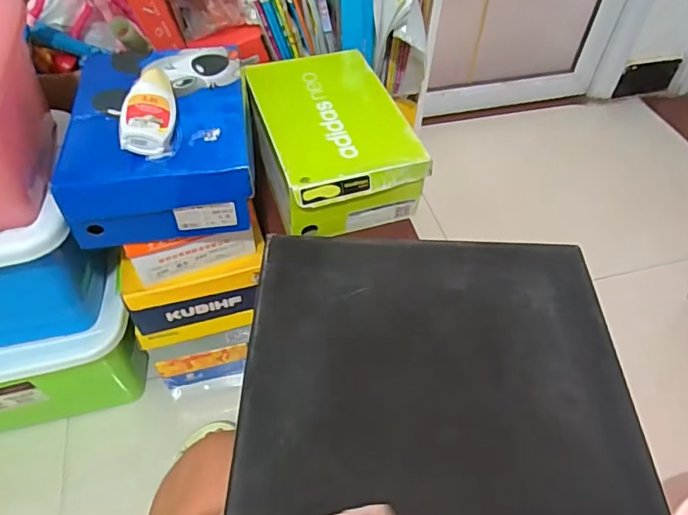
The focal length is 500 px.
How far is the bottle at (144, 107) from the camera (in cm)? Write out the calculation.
Edge pixels: (157, 68), (137, 155)
Actual size ≈ 10.5 cm
Size in pixels = √((157 - 137)² + (155 - 68)²) = 89 px
Distance = focal length · actual size / size in pixels = 500 · 10.5 / 89 = 59.0 cm
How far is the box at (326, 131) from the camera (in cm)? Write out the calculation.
Edge pixels: (317, 55), (358, 231)
Actual size ≈ 26.8 cm
Size in pixels = √((358 - 317)² + (231 - 55)²) = 181 px
Distance = focal length · actual size / size in pixels = 500 · 26.8 / 181 = 74.0 cm
